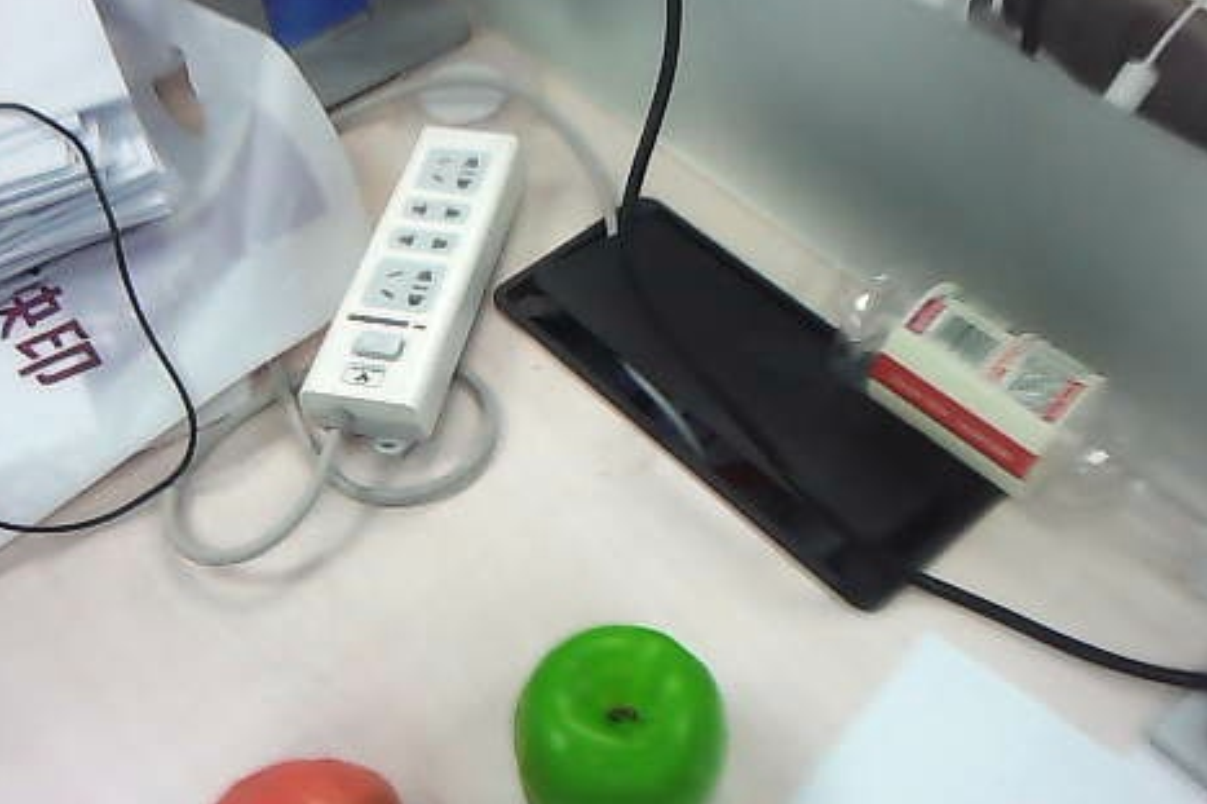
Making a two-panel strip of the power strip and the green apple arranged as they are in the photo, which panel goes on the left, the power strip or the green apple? the power strip
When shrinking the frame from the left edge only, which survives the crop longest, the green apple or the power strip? the green apple
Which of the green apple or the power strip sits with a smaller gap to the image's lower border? the green apple
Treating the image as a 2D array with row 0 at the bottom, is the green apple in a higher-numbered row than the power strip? no
